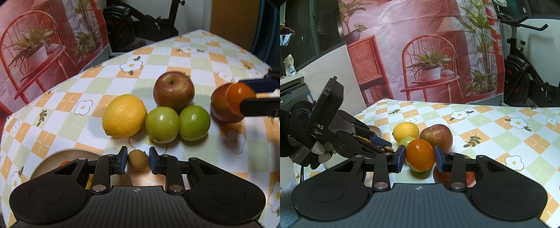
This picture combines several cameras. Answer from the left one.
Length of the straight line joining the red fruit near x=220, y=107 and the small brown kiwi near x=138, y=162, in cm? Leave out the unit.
13.0
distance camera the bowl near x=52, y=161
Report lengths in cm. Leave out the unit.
15.5
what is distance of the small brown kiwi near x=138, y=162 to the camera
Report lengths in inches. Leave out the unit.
5.3
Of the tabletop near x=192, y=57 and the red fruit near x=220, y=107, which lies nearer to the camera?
red fruit
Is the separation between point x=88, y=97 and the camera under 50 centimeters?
Yes.
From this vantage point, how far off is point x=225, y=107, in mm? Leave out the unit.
147
